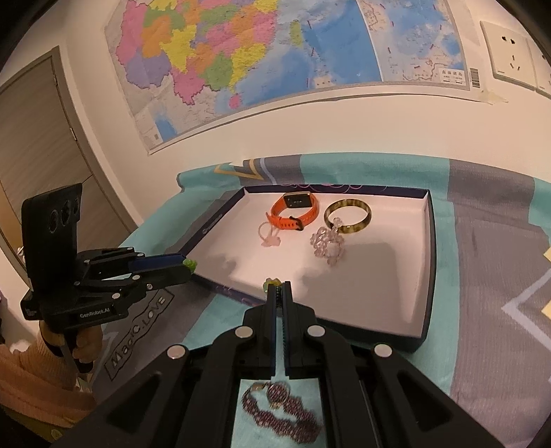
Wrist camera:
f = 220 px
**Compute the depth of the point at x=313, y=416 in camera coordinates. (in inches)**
4.2 inches

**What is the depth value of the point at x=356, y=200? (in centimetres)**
27.5 centimetres

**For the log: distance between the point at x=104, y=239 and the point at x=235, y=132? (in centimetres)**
129.5 centimetres

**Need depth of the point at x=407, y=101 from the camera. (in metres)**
0.227 metres

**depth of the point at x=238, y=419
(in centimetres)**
11.7 centimetres

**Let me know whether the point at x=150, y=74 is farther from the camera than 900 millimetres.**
No

